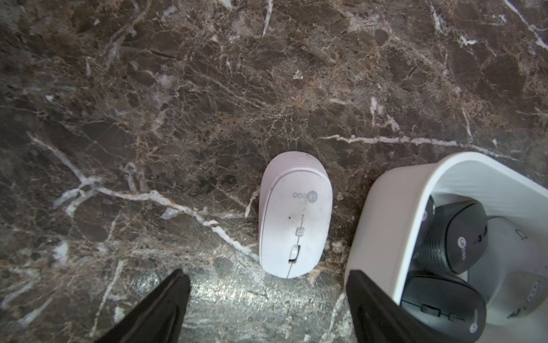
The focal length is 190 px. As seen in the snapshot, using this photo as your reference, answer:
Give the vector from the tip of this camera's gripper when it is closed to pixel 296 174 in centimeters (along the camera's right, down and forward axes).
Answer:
(2.1, -4.8, 4.9)

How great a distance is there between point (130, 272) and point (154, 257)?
0.061 ft

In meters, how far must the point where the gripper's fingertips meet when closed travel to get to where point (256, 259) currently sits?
0.07

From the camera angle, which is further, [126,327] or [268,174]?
[268,174]

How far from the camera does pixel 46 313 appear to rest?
132 millimetres

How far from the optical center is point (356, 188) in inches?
7.45

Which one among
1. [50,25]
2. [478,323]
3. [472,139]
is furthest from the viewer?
[472,139]

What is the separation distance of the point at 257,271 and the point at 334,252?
0.247 feet

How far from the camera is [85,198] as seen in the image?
0.14 metres

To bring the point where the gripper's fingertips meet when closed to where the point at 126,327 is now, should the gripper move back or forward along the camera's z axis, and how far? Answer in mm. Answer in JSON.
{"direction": "back", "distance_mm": 36}

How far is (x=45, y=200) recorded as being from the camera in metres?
0.13

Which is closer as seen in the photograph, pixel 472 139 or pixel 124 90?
pixel 124 90

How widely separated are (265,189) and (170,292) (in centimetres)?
8.9

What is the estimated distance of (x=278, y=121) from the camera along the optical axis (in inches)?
6.72

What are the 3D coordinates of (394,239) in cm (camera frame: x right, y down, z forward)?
(8.8, 4.5, 13.4)

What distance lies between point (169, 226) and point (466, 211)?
0.28 m

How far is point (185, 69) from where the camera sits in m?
0.15

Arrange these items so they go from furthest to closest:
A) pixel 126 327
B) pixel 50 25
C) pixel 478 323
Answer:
pixel 478 323, pixel 50 25, pixel 126 327

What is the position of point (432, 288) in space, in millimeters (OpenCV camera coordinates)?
(154, 102, 178)

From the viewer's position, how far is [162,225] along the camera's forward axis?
149mm

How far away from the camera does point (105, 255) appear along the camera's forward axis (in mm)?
141

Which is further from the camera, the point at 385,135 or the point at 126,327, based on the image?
the point at 385,135

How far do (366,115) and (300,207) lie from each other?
11.7cm

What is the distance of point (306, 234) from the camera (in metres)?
0.15

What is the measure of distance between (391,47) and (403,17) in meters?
0.04

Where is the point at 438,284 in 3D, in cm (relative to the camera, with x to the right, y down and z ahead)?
(16.0, 9.9, 17.9)

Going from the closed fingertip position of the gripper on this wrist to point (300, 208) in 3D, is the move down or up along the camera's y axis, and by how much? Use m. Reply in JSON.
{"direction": "up", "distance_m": 0.024}
